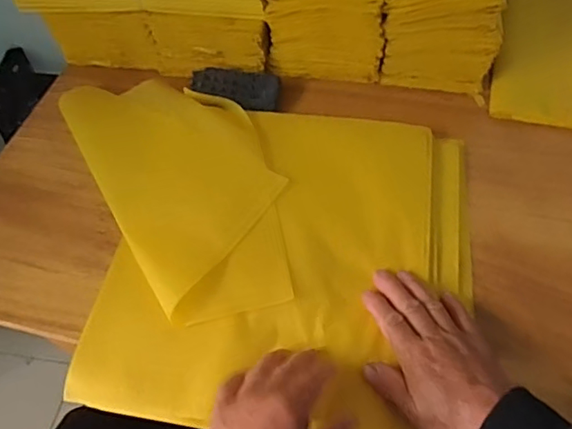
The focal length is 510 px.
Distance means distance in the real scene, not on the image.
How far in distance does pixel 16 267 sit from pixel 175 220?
6.87 inches

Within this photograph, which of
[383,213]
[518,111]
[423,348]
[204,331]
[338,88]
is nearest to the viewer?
[423,348]

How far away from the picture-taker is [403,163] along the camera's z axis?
0.530 m

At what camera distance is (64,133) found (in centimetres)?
63.3

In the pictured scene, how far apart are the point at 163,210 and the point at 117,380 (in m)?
0.159

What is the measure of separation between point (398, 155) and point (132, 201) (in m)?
0.279

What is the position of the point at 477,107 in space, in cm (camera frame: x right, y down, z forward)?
(22.4, -12.6, 58.4)

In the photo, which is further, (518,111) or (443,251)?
(518,111)

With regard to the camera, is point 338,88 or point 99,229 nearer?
point 99,229

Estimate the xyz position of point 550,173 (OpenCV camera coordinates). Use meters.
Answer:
(0.275, -0.043, 0.521)

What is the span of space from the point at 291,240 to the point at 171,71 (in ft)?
1.008

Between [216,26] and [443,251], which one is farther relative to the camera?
[216,26]

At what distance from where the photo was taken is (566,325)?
45.1cm

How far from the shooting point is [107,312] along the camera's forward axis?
47.8cm

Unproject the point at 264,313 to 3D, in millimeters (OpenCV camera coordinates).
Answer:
(-18, 85, 462)

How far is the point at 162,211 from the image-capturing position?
20.26 inches

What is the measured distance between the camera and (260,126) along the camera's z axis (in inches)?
22.46

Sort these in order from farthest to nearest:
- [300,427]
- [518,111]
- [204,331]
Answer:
[518,111]
[204,331]
[300,427]

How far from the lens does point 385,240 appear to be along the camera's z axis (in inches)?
19.27

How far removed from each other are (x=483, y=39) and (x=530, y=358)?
0.327 m

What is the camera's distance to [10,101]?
1177 mm

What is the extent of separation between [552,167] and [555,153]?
1.8 cm

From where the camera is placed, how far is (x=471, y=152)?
55.1 centimetres
